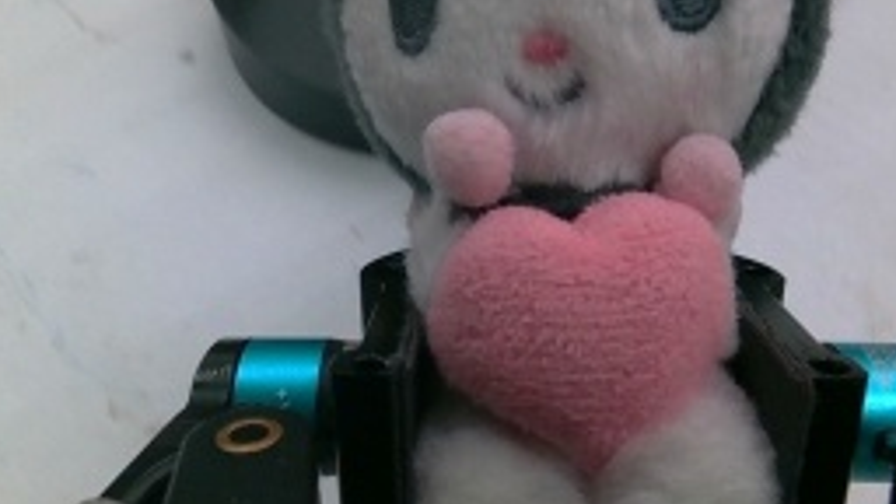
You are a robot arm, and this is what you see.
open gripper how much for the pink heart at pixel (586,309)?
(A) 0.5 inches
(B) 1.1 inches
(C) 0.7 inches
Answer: B
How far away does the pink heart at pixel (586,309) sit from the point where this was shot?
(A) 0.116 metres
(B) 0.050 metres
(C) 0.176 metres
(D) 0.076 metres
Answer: D
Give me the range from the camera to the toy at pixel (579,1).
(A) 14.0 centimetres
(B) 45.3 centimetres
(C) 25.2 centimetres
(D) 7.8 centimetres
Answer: D
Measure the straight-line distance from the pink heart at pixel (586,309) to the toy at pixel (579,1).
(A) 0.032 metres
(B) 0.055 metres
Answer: A
